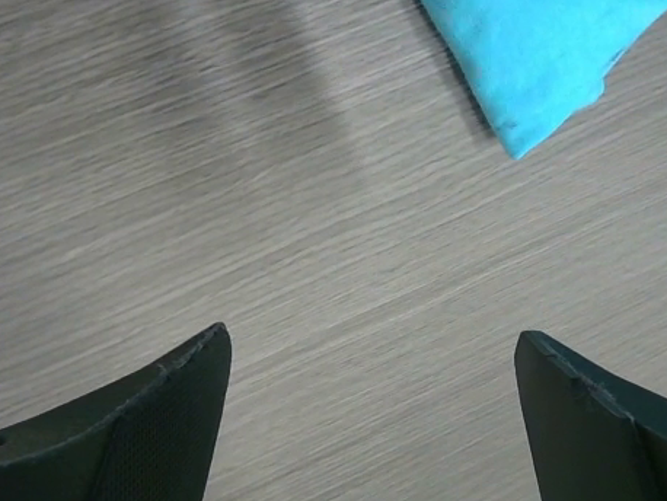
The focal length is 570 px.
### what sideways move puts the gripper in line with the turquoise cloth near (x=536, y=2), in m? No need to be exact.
Relative to the jaws, the side-to-side position of the turquoise cloth near (x=536, y=2) is 0.05 m to the right.

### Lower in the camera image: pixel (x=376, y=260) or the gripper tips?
The gripper tips are lower in the camera image.

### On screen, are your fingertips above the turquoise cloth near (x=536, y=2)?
No.

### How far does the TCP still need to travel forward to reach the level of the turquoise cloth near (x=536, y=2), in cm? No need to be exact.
Depth-wise, along the approach, the turquoise cloth near (x=536, y=2) lies in front of the fingers by 11 cm.

